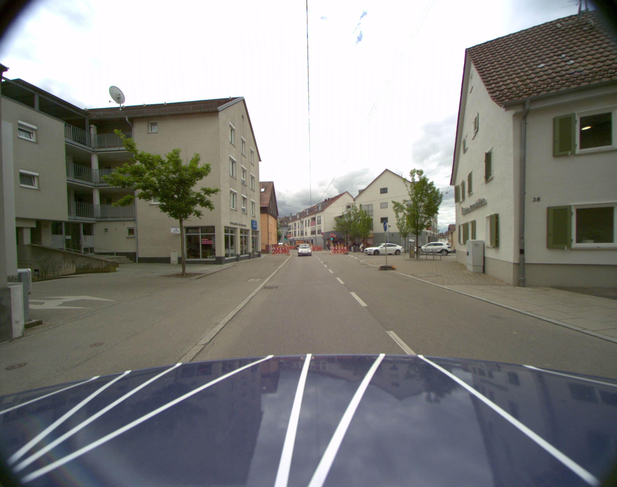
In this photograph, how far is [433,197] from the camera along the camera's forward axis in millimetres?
16244

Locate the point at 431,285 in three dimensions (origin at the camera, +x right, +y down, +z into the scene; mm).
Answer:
(4918, 1589, 8777)

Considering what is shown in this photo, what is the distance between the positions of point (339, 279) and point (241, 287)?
15.4 feet

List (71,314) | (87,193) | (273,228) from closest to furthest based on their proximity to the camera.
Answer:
1. (71,314)
2. (87,193)
3. (273,228)

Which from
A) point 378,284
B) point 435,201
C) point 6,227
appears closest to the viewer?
point 6,227

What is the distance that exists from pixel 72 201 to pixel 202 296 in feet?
62.8

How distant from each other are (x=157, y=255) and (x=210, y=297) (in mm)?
12508

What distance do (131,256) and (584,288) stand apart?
23820mm

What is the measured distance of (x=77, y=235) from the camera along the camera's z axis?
17.4 m

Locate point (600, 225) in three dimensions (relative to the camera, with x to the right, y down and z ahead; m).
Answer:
(11.22, -0.78, 8.35)

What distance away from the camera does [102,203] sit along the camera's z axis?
18808 millimetres

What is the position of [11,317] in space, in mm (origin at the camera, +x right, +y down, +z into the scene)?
(-4943, 1189, 3595)

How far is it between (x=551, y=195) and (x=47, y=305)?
1434cm

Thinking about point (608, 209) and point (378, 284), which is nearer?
point (608, 209)

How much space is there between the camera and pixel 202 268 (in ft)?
48.2

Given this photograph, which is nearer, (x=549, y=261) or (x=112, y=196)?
(x=549, y=261)

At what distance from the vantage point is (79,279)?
10613 millimetres

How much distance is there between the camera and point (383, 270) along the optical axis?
13664 mm

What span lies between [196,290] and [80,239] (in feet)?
56.1

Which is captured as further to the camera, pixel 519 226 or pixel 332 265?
pixel 332 265

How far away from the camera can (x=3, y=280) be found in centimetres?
345

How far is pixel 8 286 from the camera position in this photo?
350 centimetres

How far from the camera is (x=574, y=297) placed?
19.3 ft
